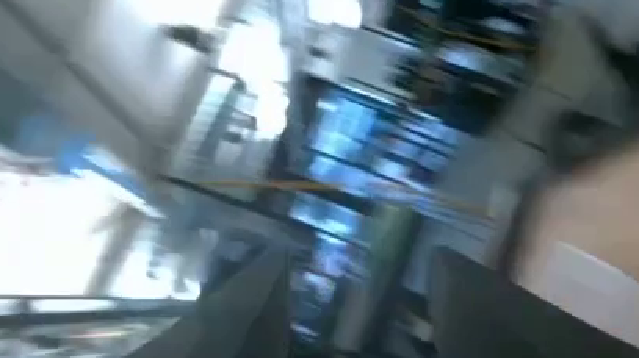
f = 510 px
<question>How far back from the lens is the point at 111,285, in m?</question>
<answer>~3.830 m.</answer>
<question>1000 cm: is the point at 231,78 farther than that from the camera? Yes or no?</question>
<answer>No.</answer>
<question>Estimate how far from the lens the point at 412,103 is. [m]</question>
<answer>~4.123 m.</answer>
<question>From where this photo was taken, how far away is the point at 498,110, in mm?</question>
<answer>~3977 mm.</answer>
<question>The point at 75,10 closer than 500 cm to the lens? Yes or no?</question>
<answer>Yes.</answer>
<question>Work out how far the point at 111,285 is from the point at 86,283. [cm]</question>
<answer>~32.3 cm.</answer>
